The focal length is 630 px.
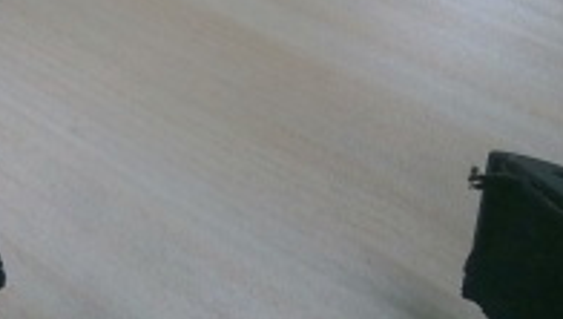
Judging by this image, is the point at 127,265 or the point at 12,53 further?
the point at 12,53

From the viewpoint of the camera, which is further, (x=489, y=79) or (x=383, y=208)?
(x=489, y=79)

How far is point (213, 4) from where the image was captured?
16.0 centimetres

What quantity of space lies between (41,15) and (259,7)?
57 millimetres

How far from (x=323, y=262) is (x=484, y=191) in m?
0.038

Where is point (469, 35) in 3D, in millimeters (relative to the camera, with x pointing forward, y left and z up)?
(160, -45, 30)

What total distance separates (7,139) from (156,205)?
39mm

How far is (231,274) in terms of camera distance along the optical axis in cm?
12.1

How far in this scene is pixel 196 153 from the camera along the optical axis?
135 millimetres

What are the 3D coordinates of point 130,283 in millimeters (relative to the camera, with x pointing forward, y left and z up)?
(118, 29, -24)

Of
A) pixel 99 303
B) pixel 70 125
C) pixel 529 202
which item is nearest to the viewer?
pixel 529 202

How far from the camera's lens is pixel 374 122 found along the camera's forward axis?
0.143 metres

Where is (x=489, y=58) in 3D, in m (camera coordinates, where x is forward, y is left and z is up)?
(0.157, -0.048, 0.024)

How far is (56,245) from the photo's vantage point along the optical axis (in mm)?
120

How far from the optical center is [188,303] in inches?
4.60

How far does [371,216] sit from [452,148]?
2.6 centimetres

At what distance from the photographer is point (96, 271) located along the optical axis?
0.118 meters

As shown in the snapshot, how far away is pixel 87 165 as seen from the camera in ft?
0.429

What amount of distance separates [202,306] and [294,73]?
61 mm

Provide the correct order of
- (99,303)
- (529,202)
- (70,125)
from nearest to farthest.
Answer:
(529,202) < (99,303) < (70,125)

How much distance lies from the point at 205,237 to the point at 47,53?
6.4 cm

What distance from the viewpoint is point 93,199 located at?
126 mm

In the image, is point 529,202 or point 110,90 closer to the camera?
point 529,202
